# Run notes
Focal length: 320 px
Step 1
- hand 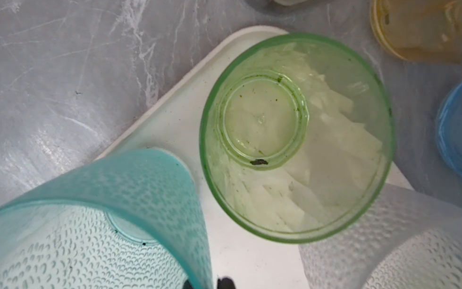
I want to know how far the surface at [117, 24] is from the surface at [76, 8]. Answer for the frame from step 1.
25 mm
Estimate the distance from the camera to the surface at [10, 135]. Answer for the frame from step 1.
187 mm
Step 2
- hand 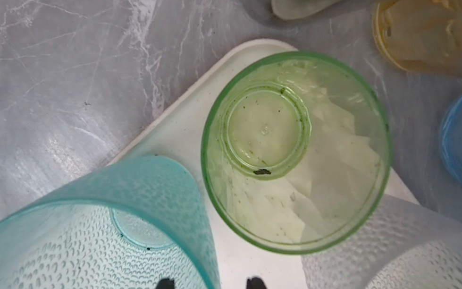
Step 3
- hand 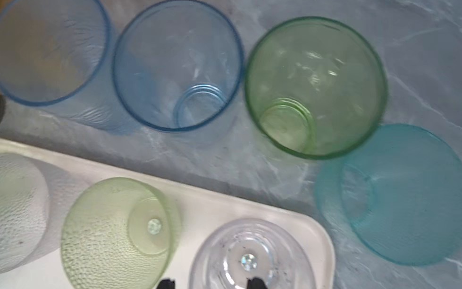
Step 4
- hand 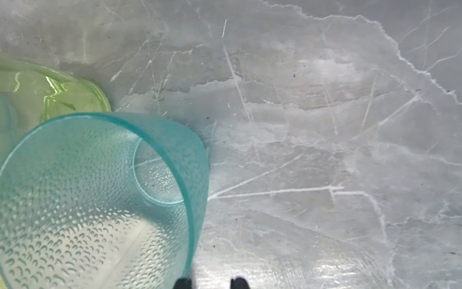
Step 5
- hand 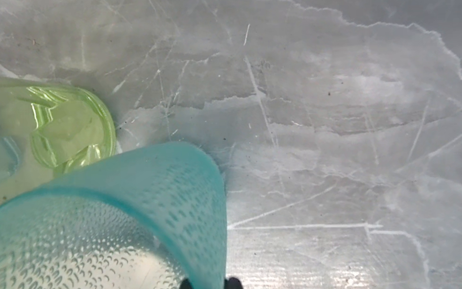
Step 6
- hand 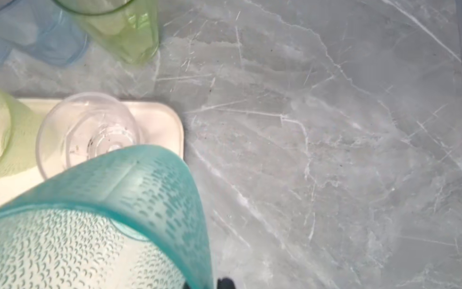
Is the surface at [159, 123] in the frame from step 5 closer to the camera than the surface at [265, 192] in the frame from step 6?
Yes
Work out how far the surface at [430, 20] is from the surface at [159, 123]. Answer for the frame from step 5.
161 mm
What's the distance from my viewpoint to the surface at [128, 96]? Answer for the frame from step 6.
354 mm
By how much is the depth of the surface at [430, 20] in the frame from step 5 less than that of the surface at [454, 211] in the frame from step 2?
53 mm
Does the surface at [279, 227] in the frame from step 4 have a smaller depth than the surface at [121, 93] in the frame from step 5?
No
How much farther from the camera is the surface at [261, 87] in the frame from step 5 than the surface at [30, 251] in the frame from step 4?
55 mm
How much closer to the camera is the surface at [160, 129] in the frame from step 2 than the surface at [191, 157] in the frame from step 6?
158 mm
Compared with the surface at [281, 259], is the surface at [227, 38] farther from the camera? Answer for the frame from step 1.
No
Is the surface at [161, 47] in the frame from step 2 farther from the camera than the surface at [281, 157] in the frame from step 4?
No
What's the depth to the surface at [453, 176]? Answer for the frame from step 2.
211 mm
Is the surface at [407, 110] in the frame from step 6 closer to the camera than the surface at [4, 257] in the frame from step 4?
No
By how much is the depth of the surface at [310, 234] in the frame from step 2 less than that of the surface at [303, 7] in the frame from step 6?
246 mm
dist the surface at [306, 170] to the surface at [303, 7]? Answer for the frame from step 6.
185 mm
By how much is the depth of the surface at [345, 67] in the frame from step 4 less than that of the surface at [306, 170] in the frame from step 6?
154 mm
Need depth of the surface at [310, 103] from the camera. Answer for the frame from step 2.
186 mm
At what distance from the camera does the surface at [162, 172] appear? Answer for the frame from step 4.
232 mm
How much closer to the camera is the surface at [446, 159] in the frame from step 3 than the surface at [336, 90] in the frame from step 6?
172 mm
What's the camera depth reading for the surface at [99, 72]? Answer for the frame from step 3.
191 mm
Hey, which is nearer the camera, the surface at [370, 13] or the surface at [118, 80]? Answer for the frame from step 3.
The surface at [118, 80]
